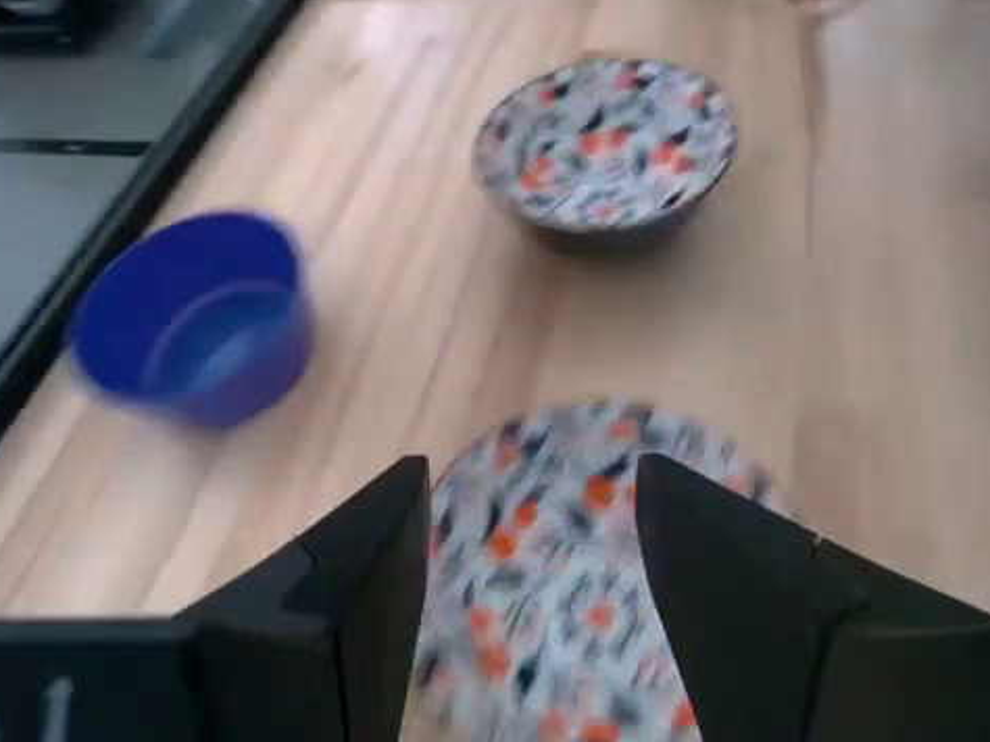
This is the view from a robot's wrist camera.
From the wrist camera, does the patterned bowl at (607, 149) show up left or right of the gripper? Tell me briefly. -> Hmm, right.
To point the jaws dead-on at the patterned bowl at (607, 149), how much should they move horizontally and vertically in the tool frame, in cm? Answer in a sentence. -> Shift 5.9 cm right and 4.5 cm up.
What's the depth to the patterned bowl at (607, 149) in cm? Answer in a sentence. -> Its depth is about 36.1 cm.
